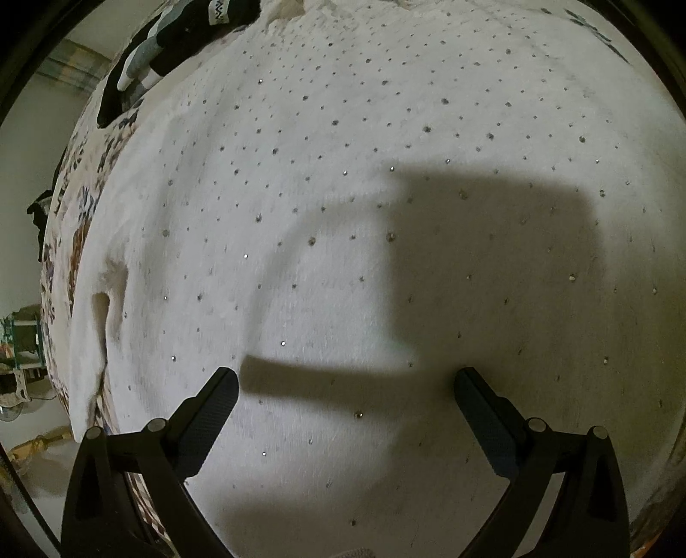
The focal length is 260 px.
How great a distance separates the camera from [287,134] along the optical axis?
12.2 centimetres

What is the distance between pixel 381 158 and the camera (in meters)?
0.11

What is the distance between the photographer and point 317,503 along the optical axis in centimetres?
11.4

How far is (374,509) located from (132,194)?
28.7 cm

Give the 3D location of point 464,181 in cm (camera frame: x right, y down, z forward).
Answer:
(5.2, -4.7, 10.1)

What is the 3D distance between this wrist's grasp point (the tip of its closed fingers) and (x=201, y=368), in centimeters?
8.5

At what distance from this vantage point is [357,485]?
0.360 ft

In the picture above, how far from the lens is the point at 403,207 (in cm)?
10.8

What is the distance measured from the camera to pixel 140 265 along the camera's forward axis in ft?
0.47

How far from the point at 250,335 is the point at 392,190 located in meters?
0.10

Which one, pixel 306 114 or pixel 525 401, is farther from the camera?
pixel 306 114

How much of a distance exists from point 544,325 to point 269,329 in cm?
12.6

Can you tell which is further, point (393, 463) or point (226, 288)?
point (226, 288)

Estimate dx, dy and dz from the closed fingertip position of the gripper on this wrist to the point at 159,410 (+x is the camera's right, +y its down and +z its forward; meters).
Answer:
(-0.133, 0.051, 0.006)

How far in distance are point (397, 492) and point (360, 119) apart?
190mm

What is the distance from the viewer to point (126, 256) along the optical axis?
152mm

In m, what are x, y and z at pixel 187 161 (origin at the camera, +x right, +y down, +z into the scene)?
(-0.108, -0.086, 0.139)

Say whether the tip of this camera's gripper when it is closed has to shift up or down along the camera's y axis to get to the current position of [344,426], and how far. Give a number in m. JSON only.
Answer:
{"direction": "down", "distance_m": 0.030}

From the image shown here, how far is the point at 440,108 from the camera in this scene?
0.331 feet

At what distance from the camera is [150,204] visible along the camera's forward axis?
145mm

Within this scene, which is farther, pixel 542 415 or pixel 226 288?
pixel 226 288

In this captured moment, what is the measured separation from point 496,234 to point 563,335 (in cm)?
5.6

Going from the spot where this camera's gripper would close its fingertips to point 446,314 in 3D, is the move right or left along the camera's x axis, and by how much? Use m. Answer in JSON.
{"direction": "right", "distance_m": 0.041}

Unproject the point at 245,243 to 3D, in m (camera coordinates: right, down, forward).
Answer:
(-0.052, -0.023, 0.125)

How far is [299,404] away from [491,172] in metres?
0.14
